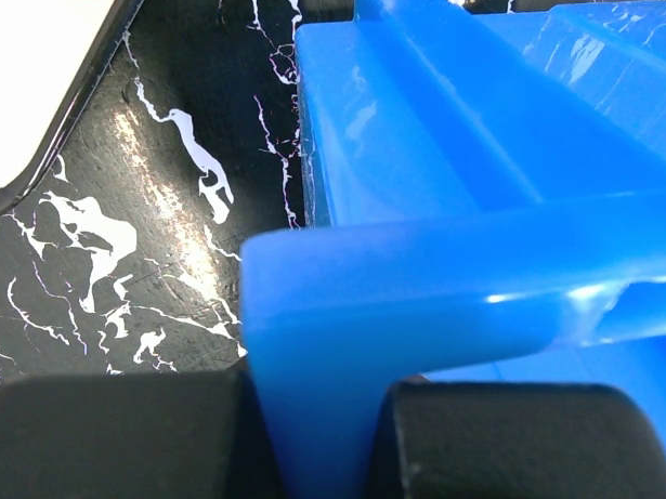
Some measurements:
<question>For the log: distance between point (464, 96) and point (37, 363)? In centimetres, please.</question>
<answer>21.9 cm</answer>
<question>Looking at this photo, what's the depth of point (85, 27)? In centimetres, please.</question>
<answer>13.8 cm</answer>
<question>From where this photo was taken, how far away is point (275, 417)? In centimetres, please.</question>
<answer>5.6 cm</answer>
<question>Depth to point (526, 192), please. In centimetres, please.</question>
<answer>6.4 cm</answer>
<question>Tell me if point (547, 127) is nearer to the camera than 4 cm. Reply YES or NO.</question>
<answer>NO</answer>
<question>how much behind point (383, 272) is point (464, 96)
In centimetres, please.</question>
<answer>3.6 cm</answer>
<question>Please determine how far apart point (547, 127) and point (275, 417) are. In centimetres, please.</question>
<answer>7.0 cm</answer>
